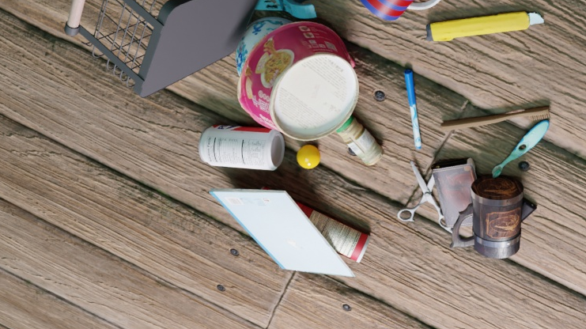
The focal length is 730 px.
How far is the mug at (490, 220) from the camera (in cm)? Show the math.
Edge pixels: (509, 176), (479, 254)
Real size across the line of sight ≈ 13.1 cm
Size in the image = √((509 - 479)² + (254 - 176)²) = 84 px
Distance from the camera = focal length × real size / size in the image = 730 × 13.1 / 84 = 113.8 cm
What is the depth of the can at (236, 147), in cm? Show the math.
Edge pixels: (198, 144), (284, 149)
Real size across the line of sight ≈ 14.7 cm
Size in the image = √((284 - 198)² + (149 - 144)²) = 86 px
Distance from the camera = focal length × real size / size in the image = 730 × 14.7 / 86 = 124.8 cm
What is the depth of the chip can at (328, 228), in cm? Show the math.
Edge pixels: (296, 203), (369, 236)
Real size across the line of sight ≈ 14.4 cm
Size in the image = √((369 - 296)² + (236 - 203)²) = 80 px
Distance from the camera = focal length × real size / size in the image = 730 × 14.4 / 80 = 131.4 cm
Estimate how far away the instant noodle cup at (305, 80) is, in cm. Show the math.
Edge pixels: (237, 85), (358, 85)
Real size across the line of sight ≈ 17.6 cm
Size in the image = 358 - 237 = 121 px
Distance from the camera = focal length × real size / size in the image = 730 × 17.6 / 121 = 106.2 cm
